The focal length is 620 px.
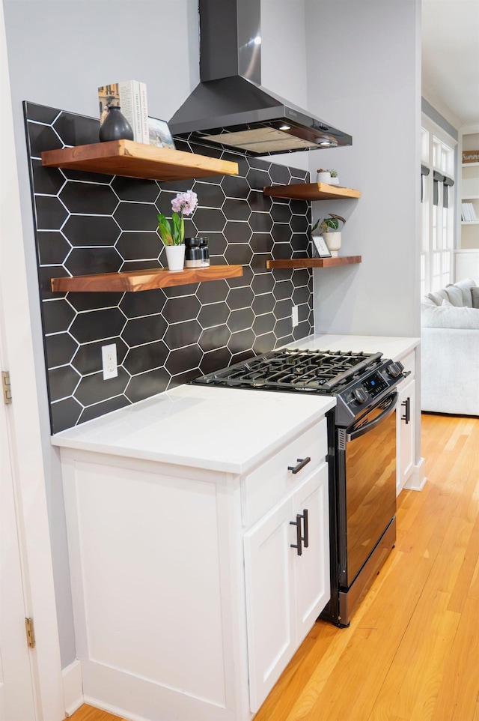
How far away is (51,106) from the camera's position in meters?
1.77

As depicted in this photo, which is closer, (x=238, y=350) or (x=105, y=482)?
(x=105, y=482)

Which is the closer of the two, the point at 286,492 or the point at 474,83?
the point at 286,492

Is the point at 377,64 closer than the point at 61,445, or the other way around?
the point at 61,445

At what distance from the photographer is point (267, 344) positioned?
10.3 ft

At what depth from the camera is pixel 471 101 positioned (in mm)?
7051

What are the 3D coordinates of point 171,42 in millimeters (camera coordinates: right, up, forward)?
(-255, 1184, 2301)

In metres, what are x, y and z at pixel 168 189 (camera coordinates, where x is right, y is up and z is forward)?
(-0.27, 0.64, 2.32)

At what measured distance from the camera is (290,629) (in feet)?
6.32

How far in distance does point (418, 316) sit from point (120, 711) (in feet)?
8.00

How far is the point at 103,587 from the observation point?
1.86 meters

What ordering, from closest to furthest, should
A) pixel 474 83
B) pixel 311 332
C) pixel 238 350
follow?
pixel 238 350 → pixel 311 332 → pixel 474 83

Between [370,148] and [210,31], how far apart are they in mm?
1257

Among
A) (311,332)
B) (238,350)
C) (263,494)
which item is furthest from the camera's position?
(311,332)

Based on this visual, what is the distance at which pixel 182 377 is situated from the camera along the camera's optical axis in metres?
2.47

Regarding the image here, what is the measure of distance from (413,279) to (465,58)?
10.6 feet

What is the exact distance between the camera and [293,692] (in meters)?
1.98

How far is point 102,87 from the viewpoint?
1.82 m

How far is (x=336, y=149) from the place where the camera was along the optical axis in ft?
11.3

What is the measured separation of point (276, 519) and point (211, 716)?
1.89 feet

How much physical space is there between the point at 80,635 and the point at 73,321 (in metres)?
0.98

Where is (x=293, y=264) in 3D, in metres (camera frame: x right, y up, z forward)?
(0.27, 0.48, 3.12)

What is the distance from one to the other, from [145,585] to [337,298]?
7.39 ft
